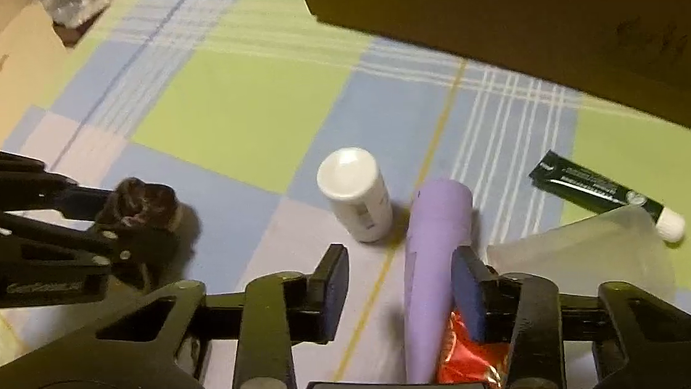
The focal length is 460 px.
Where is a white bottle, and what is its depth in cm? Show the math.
Location: (355, 194)
Endpoints: (332, 210), (384, 181)
Size in the image = √((384 − 332)² + (210 − 181)²) = 60 px
Actual size ≈ 2.6 cm
Distance = focal length × actual size / size in the image = 460 × 2.6 / 60 = 19.9 cm
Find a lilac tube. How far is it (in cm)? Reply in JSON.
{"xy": [435, 249], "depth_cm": 18.7}
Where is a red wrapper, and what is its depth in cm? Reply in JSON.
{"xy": [471, 357], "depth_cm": 14.9}
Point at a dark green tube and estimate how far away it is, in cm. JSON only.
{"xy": [596, 191], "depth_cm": 21.1}
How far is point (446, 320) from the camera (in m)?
0.164
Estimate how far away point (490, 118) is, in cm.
26.1
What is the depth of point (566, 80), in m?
0.260
